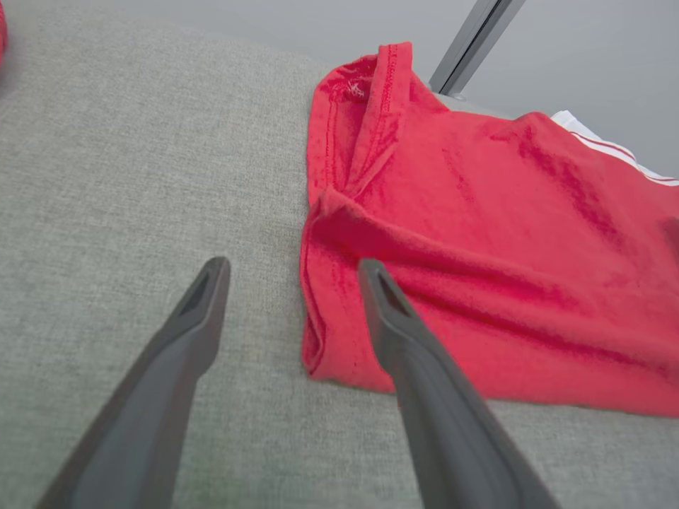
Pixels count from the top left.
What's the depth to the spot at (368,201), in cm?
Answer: Around 18.8cm.
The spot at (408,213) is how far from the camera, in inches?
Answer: Around 7.6in.
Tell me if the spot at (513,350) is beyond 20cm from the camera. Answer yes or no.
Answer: No.
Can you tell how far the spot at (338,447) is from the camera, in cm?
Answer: Around 12.3cm.
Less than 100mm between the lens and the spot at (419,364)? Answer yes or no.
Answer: Yes.
